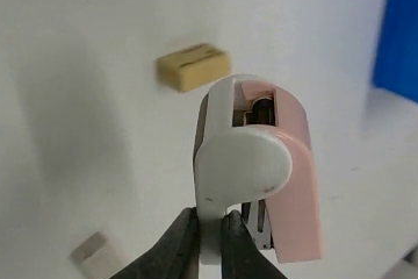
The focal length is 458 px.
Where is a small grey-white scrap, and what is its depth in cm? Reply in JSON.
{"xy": [95, 249], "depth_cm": 25.3}
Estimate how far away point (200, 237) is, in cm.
13.3
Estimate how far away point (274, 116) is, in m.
0.125
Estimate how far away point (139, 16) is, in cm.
21.7
